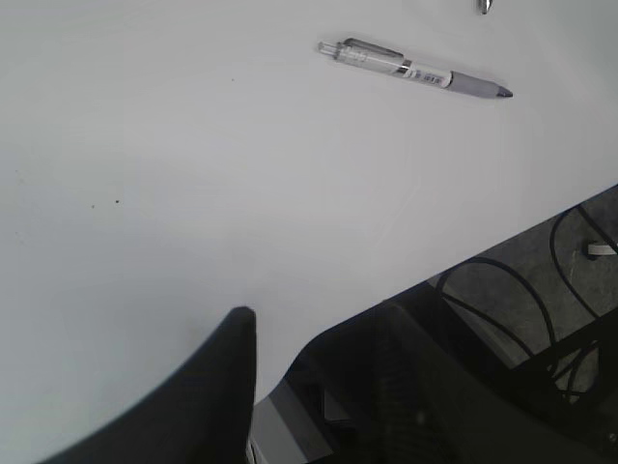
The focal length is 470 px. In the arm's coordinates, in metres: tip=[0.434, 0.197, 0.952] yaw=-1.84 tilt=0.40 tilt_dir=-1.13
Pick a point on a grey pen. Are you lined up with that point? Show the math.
Grey pen: at (359, 53)
Spot straight below the gripper: (223, 235)
Gap right in the picture ≈ 0.087 m
Gap up in the picture ≈ 0.114 m
Picture right, in the arm's axes = (cos(yaw), sin(yaw)) = (cos(-1.84), sin(-1.84)) = (-0.266, -0.964)
Picture up, in the arm's axes = (-sin(yaw), cos(yaw)) = (0.964, -0.266)
Move = gap right * picture right + gap up * picture up = 0.087 * (-0.266, -0.964) + 0.114 * (0.964, -0.266) = (0.087, -0.114) m
New position = tip + move = (0.434, 0.197) + (0.087, -0.114) = (0.521, 0.083) m
Length of the move = sqrt(0.087^2 + (-0.114)^2) = 0.143 m
Lined up (within 0.02 m)? 0.143 >= 0.02, so no
